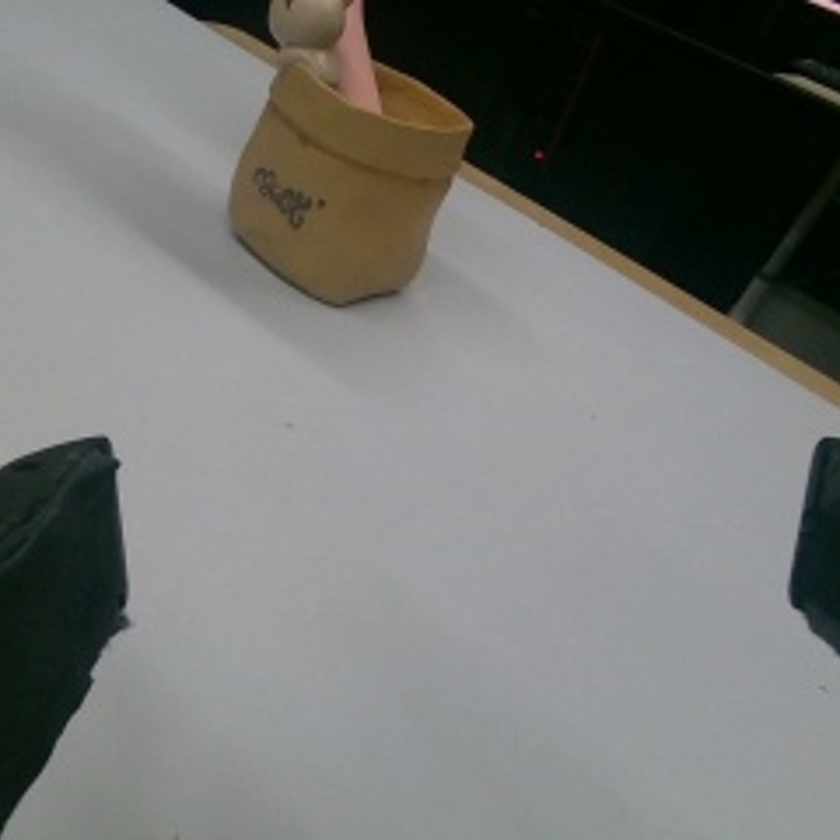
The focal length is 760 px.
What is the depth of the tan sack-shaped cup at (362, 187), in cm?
29.3
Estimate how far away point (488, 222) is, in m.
0.443
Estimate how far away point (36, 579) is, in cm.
7.0
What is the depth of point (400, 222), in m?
0.292
